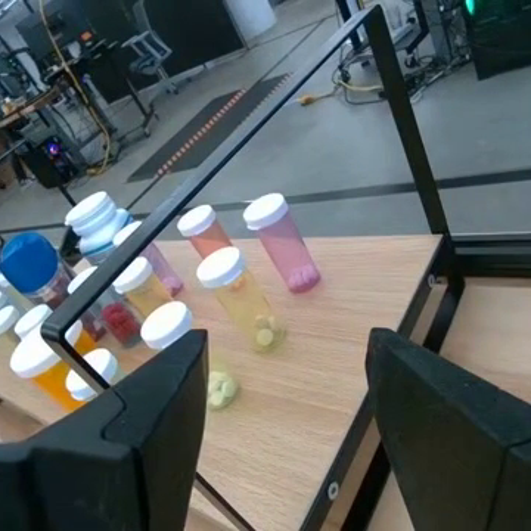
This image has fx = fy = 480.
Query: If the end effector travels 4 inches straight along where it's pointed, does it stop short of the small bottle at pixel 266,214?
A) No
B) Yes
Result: B
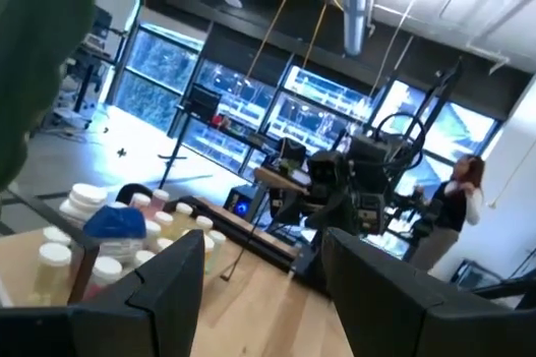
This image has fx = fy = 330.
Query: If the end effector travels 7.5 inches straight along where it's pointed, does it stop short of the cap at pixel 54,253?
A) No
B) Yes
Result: A
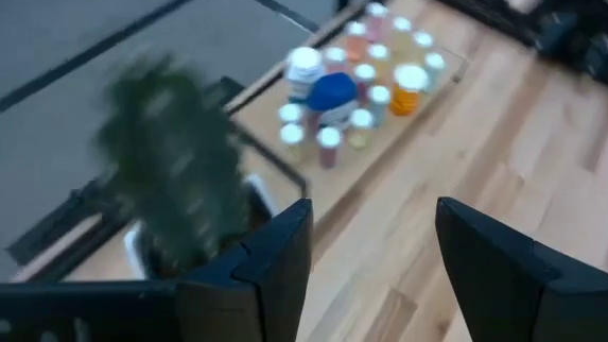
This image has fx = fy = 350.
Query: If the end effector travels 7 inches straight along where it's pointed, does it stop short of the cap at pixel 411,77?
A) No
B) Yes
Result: B
